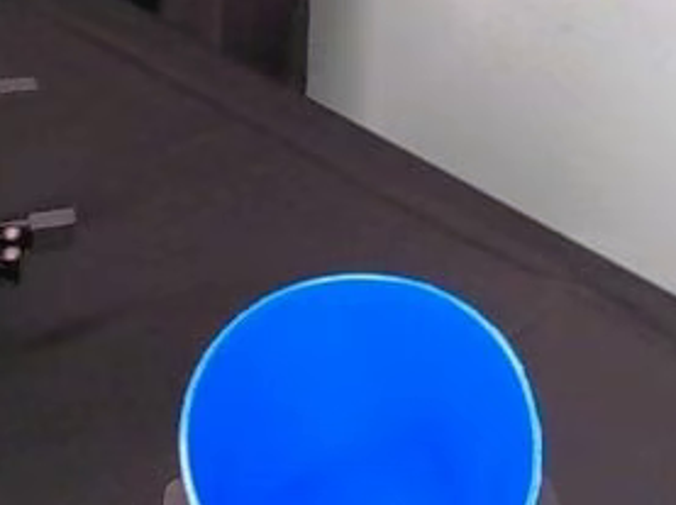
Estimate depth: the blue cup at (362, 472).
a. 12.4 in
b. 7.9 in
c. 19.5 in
b. 7.9 in
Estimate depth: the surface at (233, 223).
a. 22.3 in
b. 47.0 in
a. 22.3 in
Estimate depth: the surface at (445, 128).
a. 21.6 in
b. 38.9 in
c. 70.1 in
b. 38.9 in
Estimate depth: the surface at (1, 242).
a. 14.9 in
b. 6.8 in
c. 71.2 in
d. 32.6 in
a. 14.9 in
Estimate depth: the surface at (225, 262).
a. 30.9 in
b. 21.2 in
b. 21.2 in
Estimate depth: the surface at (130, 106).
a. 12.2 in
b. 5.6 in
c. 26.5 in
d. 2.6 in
c. 26.5 in
